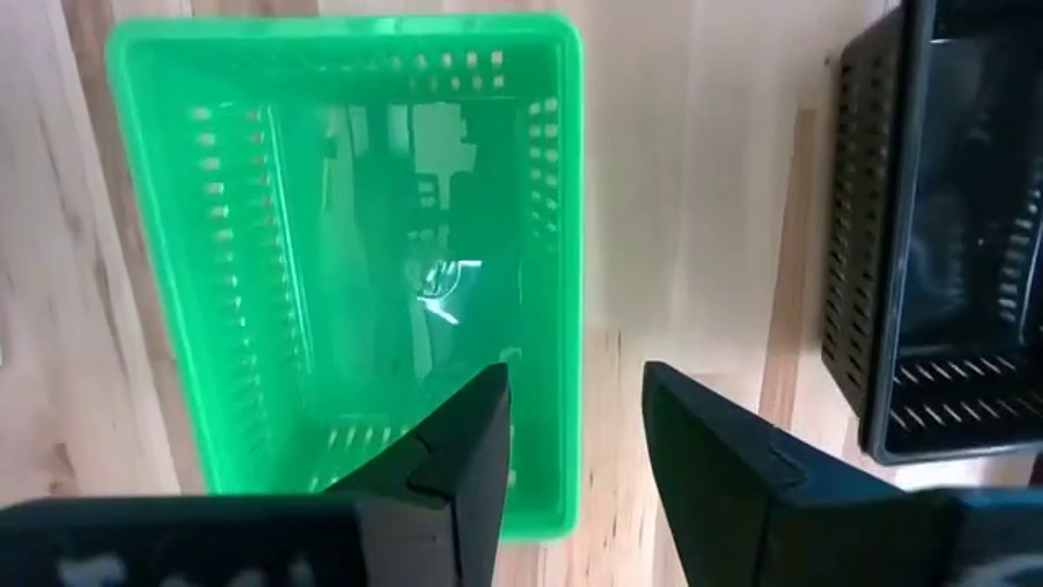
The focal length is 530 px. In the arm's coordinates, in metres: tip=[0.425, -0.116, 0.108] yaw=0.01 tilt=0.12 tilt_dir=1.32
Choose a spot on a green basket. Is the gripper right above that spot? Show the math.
Green basket: pixel (356, 145)
Where the gripper would land: (562, 323)
Offset right in the image ≈ -0.072 m
Offset up in the image ≈ 0.051 m
Image right, in the arm's axes = (cos(yaw), sin(yaw)) = (cos(0.01), sin(0.01)) = (1.000, 0.010)
Image up, in the arm's axes = (-sin(yaw), cos(yaw)) = (-0.010, 1.000)
Move = offset right × image right + offset up × image up = -0.072 × (1.000, 0.010) + 0.051 × (-0.010, 1.000) = (-0.073, 0.050) m
Goal = tip + move = (0.425, -0.116) + (-0.073, 0.050) = (0.352, -0.066) m
Length of the move = √((-0.073)² + 0.050²) = 0.088 m
Lined up (within 0.02 m)? 0.088 ≥ 0.02, so no
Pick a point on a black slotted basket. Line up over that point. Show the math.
Black slotted basket: pixel (932, 312)
Where the gripper would land: (562, 323)
Offset right in the image ≈ 0.169 m
Offset up in the image ≈ -0.017 m (measured in the arm's xy plane; from this camera angle, the point appears above the landing spot)
Image right, in the arm's axes = (cos(yaw), sin(yaw)) = (cos(0.01), sin(0.01)) = (1.000, 0.010)
Image up, in the arm's axes = (-sin(yaw), cos(yaw)) = (-0.010, 1.000)
Move = offset right × image right + offset up × image up = 0.169 × (1.000, 0.010) + (-0.017) × (-0.010, 1.000) = (0.169, -0.015) m
Goal = tip + move = (0.425, -0.116) + (0.169, -0.015) = (0.594, -0.131) m
Length of the move = √(0.169² + (-0.015)²) = 0.170 m
Lined up to begin with (within 0.02 m)? 0.170 ≥ 0.02, so no
